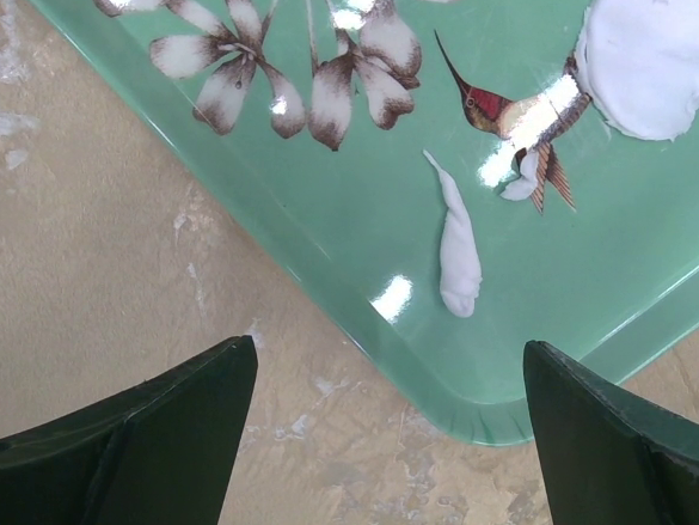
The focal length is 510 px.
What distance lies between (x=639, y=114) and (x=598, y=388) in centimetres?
13.2

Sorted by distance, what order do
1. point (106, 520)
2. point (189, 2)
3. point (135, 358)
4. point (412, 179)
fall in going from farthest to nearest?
point (135, 358), point (412, 179), point (189, 2), point (106, 520)

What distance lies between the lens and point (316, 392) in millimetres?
220

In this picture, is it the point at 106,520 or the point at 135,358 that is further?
the point at 135,358

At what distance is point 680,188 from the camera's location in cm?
19.5

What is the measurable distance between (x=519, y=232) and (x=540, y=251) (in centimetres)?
1.3

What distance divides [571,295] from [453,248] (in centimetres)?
6.1

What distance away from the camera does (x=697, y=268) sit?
0.685 ft

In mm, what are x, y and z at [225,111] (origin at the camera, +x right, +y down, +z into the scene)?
(-41, -50, 177)

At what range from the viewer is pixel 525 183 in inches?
7.51

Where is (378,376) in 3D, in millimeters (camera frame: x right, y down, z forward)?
(13, 49, 220)

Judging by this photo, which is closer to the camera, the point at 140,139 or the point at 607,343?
the point at 140,139

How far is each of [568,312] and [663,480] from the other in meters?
0.16

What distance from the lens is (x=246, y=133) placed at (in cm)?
18.0

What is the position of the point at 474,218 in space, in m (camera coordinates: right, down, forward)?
(0.049, -0.017, 0.194)

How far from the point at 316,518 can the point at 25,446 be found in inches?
7.54

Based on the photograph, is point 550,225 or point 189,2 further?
point 550,225

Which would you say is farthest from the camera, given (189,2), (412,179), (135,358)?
(135,358)

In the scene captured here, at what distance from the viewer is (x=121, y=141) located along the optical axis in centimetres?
18.3

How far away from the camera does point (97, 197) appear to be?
0.618 ft

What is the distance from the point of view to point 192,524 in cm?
11.1

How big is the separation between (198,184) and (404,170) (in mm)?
73

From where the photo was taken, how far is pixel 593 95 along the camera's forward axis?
0.18 m
